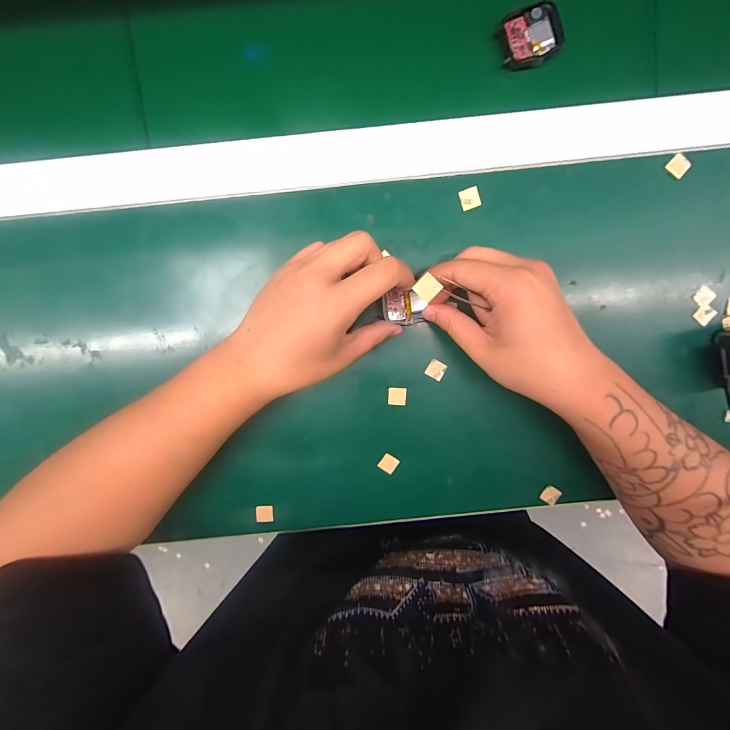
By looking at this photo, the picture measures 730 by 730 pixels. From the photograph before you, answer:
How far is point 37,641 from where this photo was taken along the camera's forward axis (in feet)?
0.59

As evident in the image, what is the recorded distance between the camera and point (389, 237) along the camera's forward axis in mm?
274

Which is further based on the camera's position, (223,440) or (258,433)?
(258,433)

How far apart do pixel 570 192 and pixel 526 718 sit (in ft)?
1.14

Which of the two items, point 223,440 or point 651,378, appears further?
point 651,378

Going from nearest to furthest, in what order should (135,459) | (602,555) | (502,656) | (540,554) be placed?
1. (502,656)
2. (135,459)
3. (540,554)
4. (602,555)

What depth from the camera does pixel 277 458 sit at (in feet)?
0.98

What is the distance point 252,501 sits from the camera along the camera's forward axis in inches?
11.94

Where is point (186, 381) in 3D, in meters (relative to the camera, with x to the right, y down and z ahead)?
(-0.127, 0.012, 0.236)

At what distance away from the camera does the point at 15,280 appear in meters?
0.28

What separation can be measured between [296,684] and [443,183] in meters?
0.34

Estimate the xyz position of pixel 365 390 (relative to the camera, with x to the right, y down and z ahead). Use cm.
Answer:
(0.0, 2.3, 29.3)

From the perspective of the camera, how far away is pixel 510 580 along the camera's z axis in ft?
0.78

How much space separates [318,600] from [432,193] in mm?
314

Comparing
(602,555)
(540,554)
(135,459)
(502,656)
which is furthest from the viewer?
(602,555)

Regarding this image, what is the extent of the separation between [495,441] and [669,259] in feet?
0.70

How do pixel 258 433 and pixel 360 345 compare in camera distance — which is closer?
pixel 360 345

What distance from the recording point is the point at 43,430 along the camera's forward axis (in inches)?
11.57

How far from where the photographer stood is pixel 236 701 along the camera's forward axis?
16.8cm

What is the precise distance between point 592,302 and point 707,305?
99 millimetres

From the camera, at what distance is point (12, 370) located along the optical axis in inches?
11.13

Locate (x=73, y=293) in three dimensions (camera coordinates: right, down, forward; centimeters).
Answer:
(-24.5, -6.1, 27.9)

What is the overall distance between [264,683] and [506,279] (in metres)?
0.27
